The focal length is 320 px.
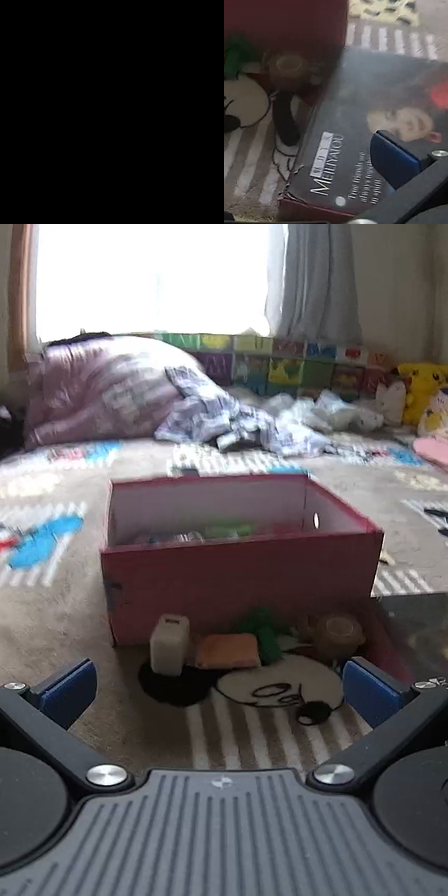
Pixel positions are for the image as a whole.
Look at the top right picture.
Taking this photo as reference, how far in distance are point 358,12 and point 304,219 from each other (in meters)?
0.34

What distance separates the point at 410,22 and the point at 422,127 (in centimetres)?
23.6

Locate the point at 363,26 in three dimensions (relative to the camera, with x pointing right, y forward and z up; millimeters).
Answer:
(42, 459, 124)

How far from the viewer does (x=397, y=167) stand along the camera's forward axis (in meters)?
0.11

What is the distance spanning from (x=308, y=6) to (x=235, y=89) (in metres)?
0.12

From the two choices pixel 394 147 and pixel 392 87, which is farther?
pixel 392 87

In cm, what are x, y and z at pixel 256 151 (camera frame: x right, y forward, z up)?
(-7.5, 30.1, -3.9)

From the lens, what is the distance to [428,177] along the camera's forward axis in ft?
0.27

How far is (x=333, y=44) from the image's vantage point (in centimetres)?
37.4

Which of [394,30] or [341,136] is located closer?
[341,136]

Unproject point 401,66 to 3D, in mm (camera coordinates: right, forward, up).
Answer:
(74, 350, 48)

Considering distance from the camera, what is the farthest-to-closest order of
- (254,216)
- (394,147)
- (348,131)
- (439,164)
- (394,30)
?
(394,30) → (348,131) → (254,216) → (394,147) → (439,164)

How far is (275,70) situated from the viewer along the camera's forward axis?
35.1 centimetres

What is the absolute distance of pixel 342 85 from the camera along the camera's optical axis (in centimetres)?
32.6

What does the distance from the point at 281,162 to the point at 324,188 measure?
0.07 m

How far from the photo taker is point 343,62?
34.8 centimetres

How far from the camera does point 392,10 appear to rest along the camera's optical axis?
49.7 cm

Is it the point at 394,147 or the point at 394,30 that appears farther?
the point at 394,30

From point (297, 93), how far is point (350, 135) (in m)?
0.10

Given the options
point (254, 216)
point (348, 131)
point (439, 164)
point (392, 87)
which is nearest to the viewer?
point (439, 164)

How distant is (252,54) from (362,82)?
0.14 meters

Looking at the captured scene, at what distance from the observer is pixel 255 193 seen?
273 mm

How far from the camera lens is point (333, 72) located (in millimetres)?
338
